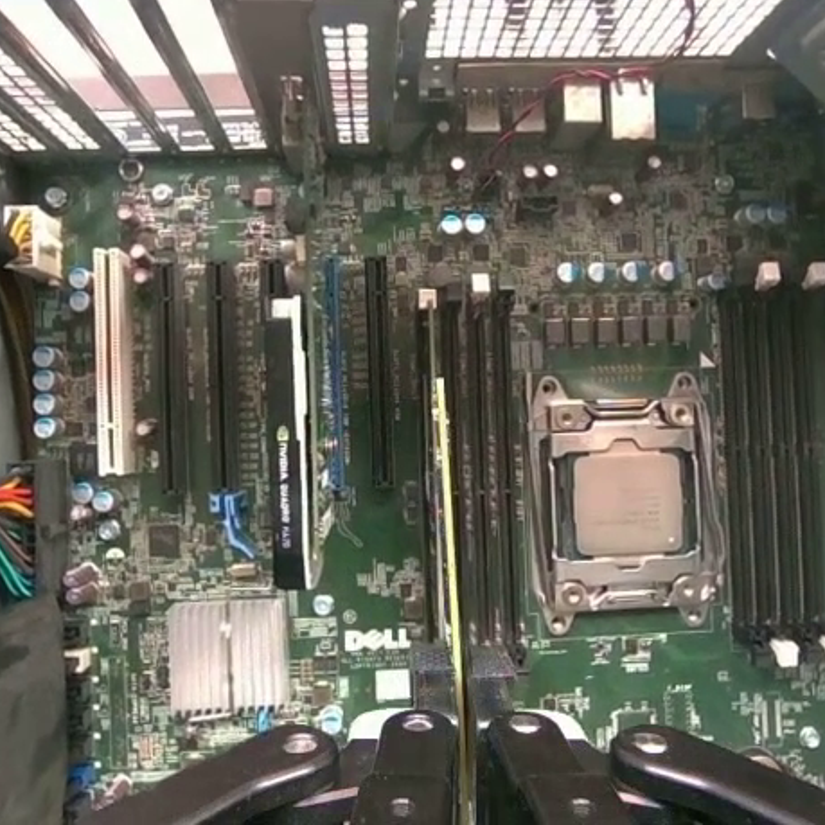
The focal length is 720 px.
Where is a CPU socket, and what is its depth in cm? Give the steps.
Position in the image: (626, 504)
Opposite edges: (617, 400), (631, 608)
Apparent size = √((631 − 617)² + (608 − 400)²) = 208 px
Real size ≈ 8.3 cm
Depth = focal length × real size / apparent size = 720 × 8.3 / 208 = 28.7 cm
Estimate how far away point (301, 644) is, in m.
0.281
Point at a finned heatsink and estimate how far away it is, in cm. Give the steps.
Position in the image: (227, 653)
Opposite edges: (167, 659), (287, 653)
Apparent size = √((287 − 167)² + (659 − 653)²) = 120 px
Real size ≈ 4.5 cm
Depth = focal length × real size / apparent size = 720 × 4.5 / 120 = 27.0 cm
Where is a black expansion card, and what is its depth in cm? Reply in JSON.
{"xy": [292, 450], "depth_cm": 21.3}
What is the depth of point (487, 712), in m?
0.129
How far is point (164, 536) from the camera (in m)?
0.278
